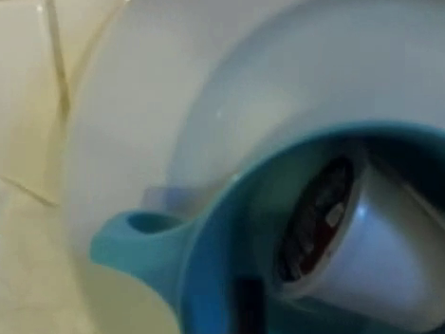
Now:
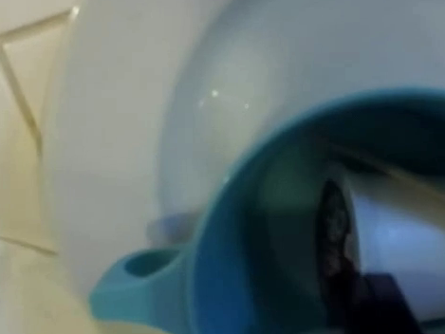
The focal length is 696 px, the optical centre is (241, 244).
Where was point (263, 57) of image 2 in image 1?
[296, 70]
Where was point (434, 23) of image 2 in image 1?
out of view
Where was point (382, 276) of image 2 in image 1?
moved
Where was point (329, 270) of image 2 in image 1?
moved
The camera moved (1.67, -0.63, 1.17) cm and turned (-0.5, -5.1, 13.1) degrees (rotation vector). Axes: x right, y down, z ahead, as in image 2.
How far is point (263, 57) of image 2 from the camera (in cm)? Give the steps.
Same point in image 1: (296, 70)
Lens distortion: small
Corrected for the turn = (296, 70) rotated by (0.5, 5.1, -13.1) degrees = (316, 47)
Shift in x = 316 − 263 = 53 px
Pixels from centre = 316 − 241 = 75 px
Depth = (focal length × move right − pixels from centre × move ahead) ÷ shift = (696 × 1.67 − 75 × 1.17) ÷ 53 = (1162.32 − 87.75) ÷ 53 = 1074.57 ÷ 53 = 20.3 cm
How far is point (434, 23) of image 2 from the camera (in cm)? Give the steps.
Same point in image 1: out of view, so can't triangulate
Depth by eye ≈ 19.7 cm
